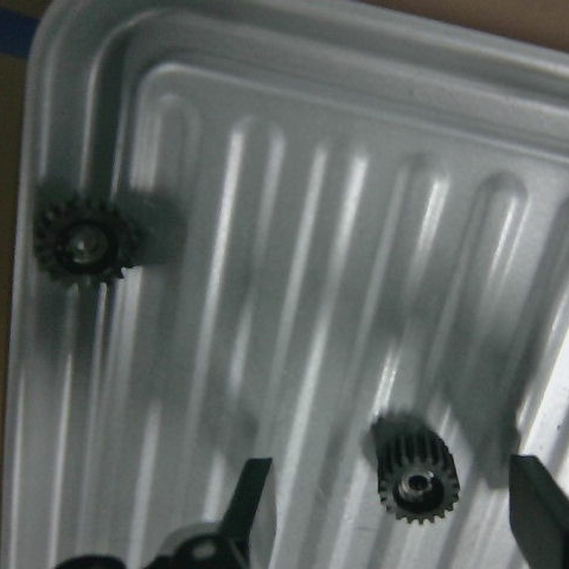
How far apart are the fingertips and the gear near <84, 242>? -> About 10.5 cm straight-line.
